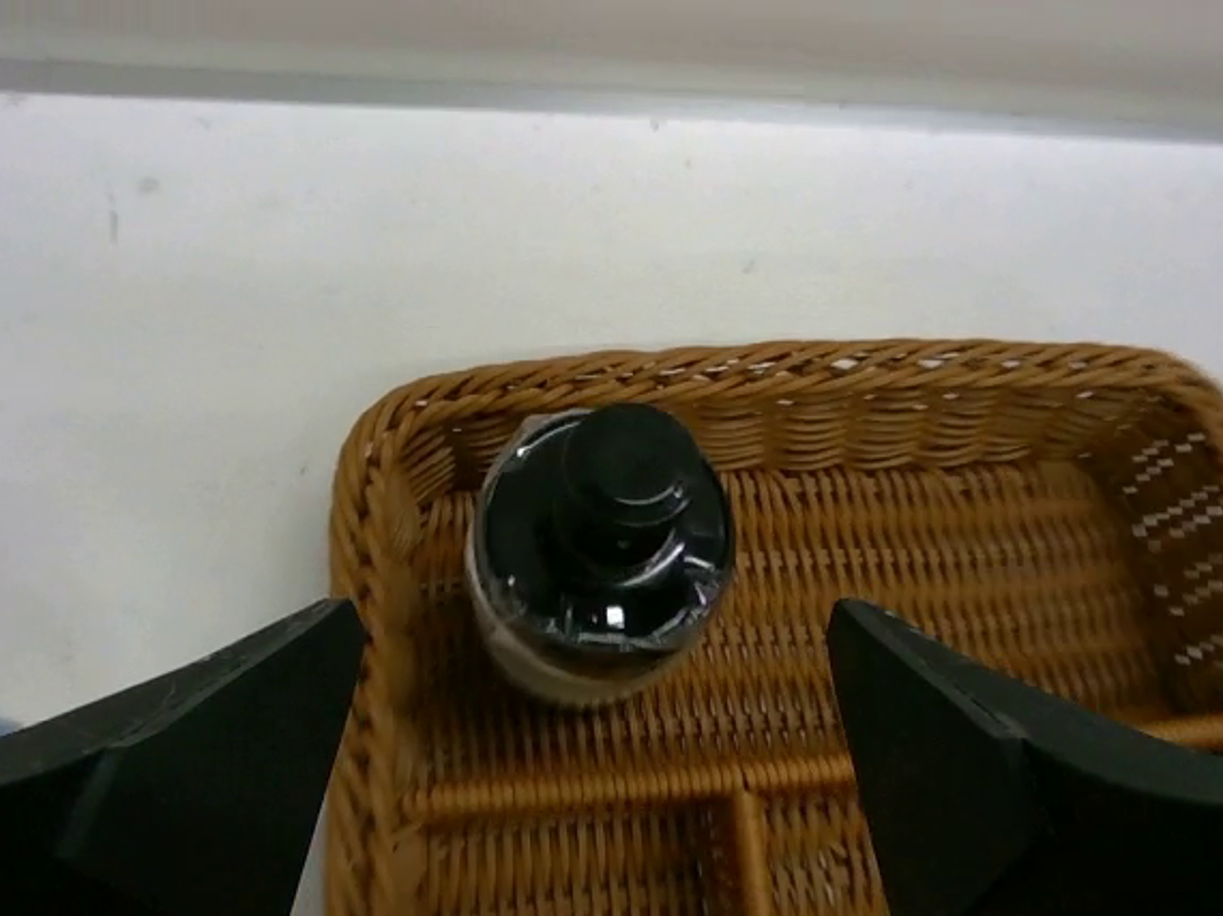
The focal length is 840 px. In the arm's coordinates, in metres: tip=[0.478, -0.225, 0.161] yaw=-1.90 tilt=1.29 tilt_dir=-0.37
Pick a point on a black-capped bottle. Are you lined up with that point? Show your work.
Black-capped bottle: pixel (601, 530)
Going straight down, the gripper lands at: (575, 660)
Gap right in the picture ≈ 0.002 m
Gap up in the picture ≈ 0.016 m
Picture right, in the arm's axes = (cos(yaw), sin(yaw)) = (cos(-1.90), sin(-1.90)) = (-0.323, -0.946)
Picture up, in the arm's axes = (-sin(yaw), cos(yaw)) = (0.946, -0.323)
Move = gap right * picture right + gap up * picture up = 0.002 * (-0.323, -0.946) + 0.016 * (0.946, -0.323) = (0.014, -0.007) m
Goal = tip + move = (0.478, -0.225) + (0.014, -0.007) = (0.492, -0.232) m
Length of the move = sqrt(0.014^2 + (-0.007)^2) = 0.016 m
Lined up (within 0.02 m)? 0.016 < 0.02, so yes
